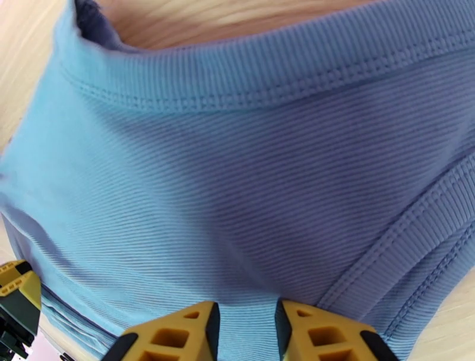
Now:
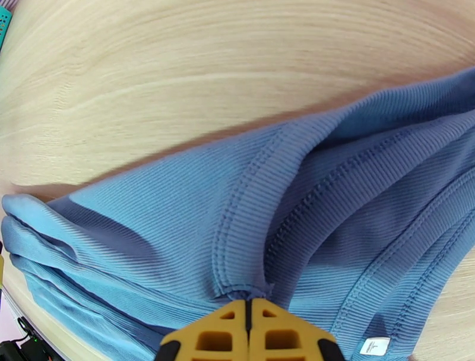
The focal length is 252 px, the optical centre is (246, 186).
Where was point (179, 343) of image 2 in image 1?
on the gripper
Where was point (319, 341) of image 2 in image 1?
on the gripper
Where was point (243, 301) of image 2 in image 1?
on the gripper
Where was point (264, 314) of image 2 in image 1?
on the gripper
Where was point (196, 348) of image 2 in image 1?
on the gripper
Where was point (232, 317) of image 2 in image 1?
on the gripper
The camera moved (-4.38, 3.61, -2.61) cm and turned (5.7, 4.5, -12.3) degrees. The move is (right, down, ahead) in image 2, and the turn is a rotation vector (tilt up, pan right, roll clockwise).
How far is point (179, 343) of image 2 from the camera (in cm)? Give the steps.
Same point in image 1: it moves with the camera, so can't triangulate
Depth ≈ 5.8 cm
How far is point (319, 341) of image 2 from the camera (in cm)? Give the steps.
Same point in image 1: it moves with the camera, so can't triangulate
Depth ≈ 5.9 cm
